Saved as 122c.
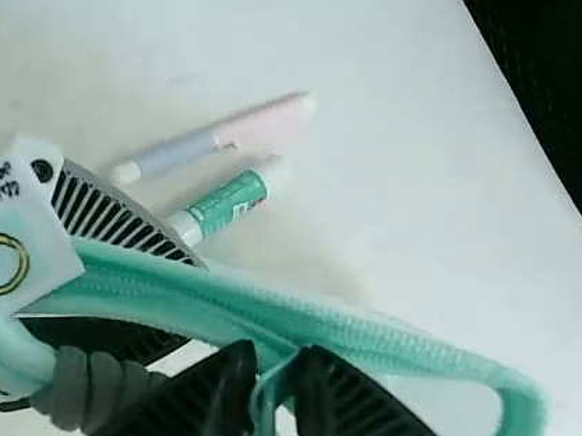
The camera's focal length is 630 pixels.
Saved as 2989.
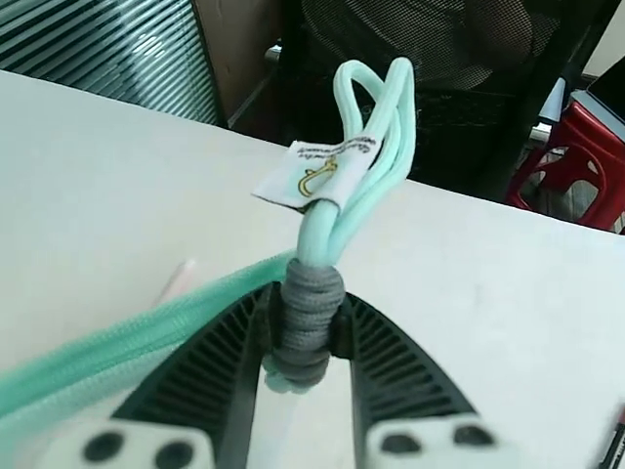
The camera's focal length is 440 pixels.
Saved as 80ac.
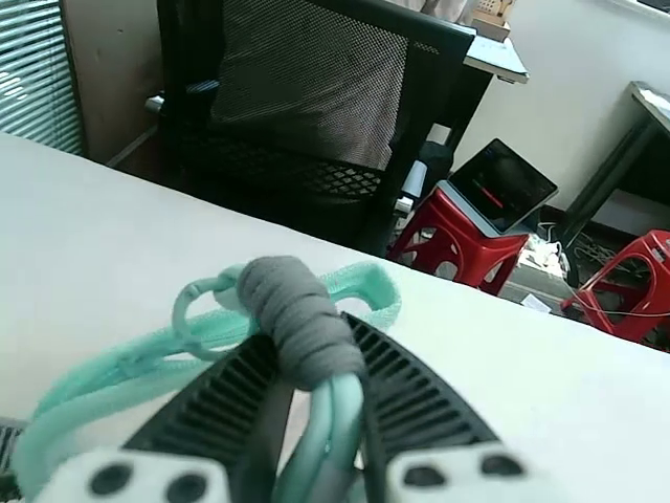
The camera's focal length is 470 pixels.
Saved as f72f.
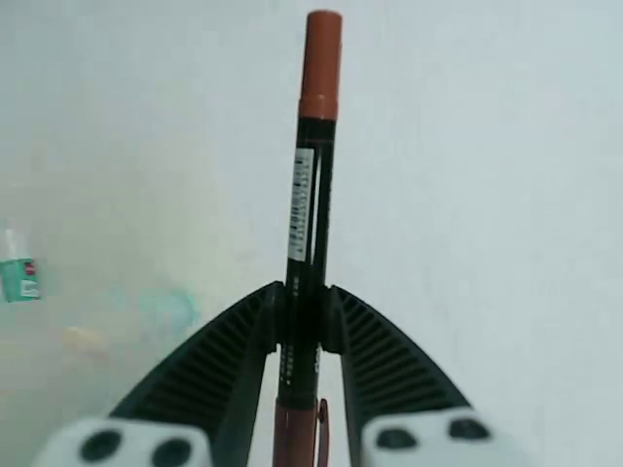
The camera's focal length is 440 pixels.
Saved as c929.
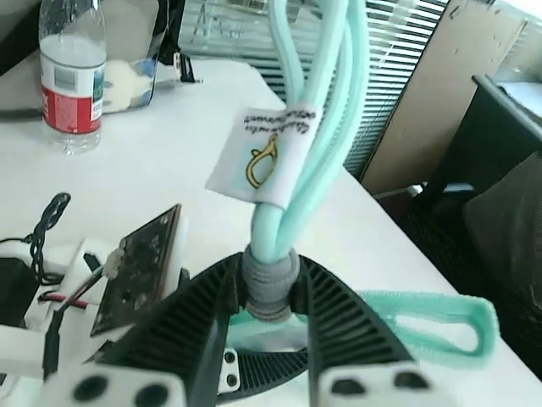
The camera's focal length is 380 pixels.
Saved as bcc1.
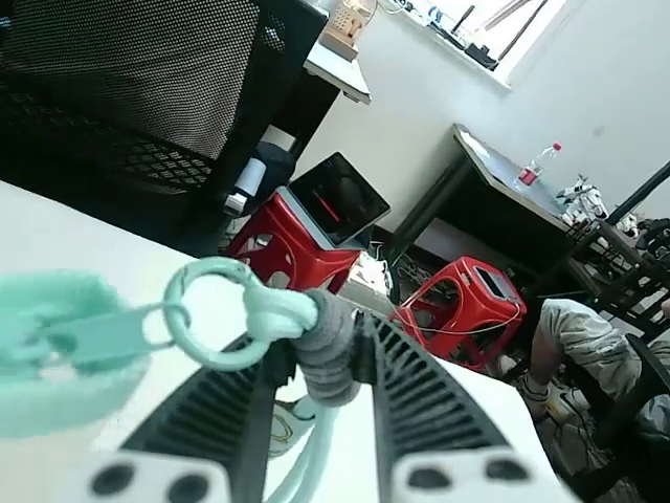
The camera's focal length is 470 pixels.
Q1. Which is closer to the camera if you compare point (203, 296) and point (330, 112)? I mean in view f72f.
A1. point (330, 112)

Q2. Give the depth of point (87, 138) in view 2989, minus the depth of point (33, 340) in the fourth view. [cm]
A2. 10.3

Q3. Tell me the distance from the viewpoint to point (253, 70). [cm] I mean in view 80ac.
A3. 84.5

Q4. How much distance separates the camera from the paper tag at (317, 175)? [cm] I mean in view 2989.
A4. 13.8

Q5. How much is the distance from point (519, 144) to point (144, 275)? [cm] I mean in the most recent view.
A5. 224.8

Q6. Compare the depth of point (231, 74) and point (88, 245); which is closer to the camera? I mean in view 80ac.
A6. point (88, 245)

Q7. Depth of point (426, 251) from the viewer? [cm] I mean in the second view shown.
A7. 37.0

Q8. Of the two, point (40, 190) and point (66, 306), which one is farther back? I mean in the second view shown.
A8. point (40, 190)

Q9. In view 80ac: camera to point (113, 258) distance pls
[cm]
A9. 42.7

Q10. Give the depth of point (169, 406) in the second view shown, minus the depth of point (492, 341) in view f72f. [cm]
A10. -21.9

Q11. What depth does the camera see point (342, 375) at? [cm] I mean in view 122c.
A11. 12.1

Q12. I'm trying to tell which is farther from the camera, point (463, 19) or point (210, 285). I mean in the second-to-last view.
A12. point (463, 19)

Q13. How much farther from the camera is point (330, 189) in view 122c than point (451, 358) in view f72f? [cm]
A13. 7.2

